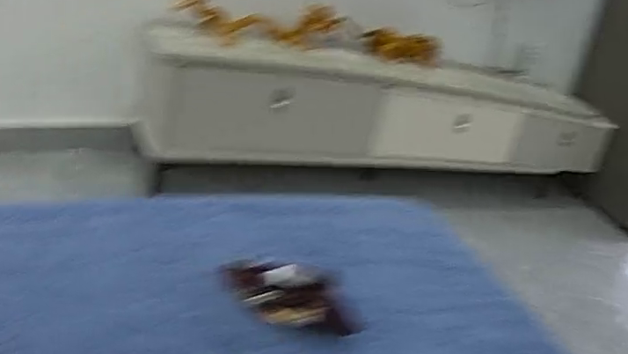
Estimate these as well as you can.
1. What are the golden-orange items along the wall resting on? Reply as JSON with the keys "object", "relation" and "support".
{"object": "golden-orange items", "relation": "on", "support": "low cabinet"}
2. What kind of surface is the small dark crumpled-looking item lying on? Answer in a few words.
A soft-looking blue surface
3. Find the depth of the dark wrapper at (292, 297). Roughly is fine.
38 centimeters
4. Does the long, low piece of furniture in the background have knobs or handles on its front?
Yes, there are knobs or handles on its front.
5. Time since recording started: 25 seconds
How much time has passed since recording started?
25 seconds have passed since recording started.
